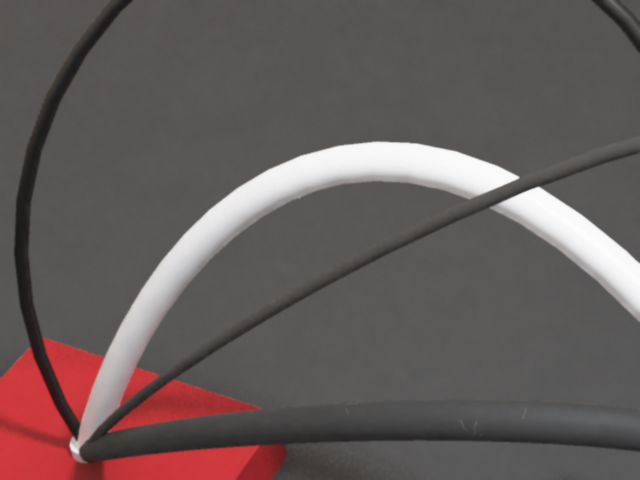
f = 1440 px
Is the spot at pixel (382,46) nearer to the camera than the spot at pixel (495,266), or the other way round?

The spot at pixel (495,266).

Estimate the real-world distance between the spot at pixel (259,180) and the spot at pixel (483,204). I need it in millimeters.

About 112 millimeters.

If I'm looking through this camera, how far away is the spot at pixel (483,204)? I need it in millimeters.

About 347 millimeters.

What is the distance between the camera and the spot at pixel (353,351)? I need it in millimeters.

About 642 millimeters.

